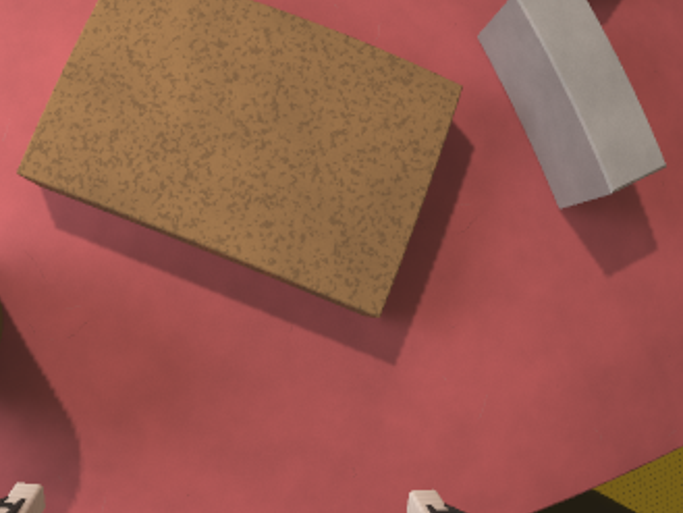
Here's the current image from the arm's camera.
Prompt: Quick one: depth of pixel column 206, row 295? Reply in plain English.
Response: From the lens, pixel column 206, row 295 is about 0.278 meters away.

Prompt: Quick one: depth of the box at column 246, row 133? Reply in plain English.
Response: From the lens, the box at column 246, row 133 is about 0.254 meters away.

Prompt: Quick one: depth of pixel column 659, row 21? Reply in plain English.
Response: From the lens, pixel column 659, row 21 is about 0.338 meters away.

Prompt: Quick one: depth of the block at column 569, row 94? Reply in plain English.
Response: From the lens, the block at column 569, row 94 is about 0.260 meters away.

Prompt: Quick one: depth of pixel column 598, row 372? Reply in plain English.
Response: From the lens, pixel column 598, row 372 is about 0.309 meters away.

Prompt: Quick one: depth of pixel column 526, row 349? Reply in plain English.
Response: From the lens, pixel column 526, row 349 is about 0.303 meters away.

